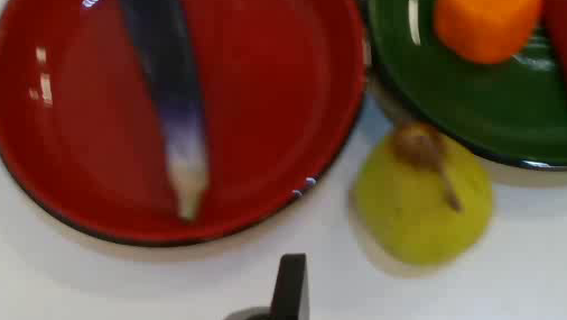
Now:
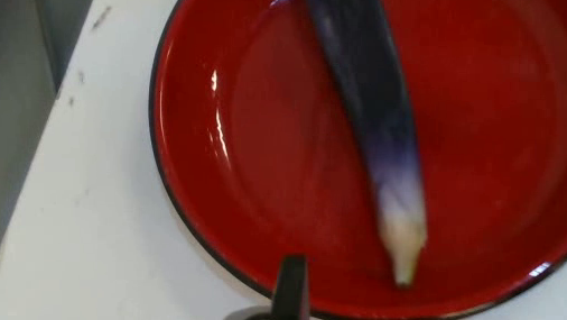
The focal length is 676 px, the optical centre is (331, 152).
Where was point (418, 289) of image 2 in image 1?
[196, 220]
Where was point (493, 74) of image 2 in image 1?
[271, 56]
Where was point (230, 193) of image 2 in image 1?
[51, 153]
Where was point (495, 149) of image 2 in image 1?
[269, 114]
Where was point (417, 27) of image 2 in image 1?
[214, 18]
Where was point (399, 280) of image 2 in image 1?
[182, 214]
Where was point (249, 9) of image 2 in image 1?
[74, 3]
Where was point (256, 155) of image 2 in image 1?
[76, 122]
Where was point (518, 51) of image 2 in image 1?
[291, 37]
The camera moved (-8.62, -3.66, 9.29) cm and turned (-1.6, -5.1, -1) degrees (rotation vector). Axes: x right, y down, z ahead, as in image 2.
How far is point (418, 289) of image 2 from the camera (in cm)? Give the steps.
Match in image 1: (196, 220)
Lens distortion: small
With the camera's turn undone = (196, 220) rotated by (1.6, 5.1, 1) degrees = (257, 198)
Shift in x = 257 - 418 = -161 px
Pixels from centre = 257 - 331 = -74 px
Depth = (focal length · move right - pixels from centre · move ahead) / shift = (676 · (-8.62) - (-74) · 9.29) / (-161) = (-5827.12 - (-687.46)) / (-161) = -5139.66 / (-161) = 31.9 cm
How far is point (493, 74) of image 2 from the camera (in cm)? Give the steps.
Match in image 1: (271, 56)
Lens distortion: small
With the camera's turn undone = (271, 56) rotated by (1.6, 5.1, 1) degrees = (333, 37)
Shift in x = 333 - 493 = -160 px
Pixels from centre = 333 - 331 = 2 px
Depth = (focal length · move right - pixels from centre · move ahead) / shift = (676 · (-8.62) - 2 · 9.29) / (-160) = (-5827.12 - 18.58) / (-160) = -5845.7 / (-160) = 36.5 cm
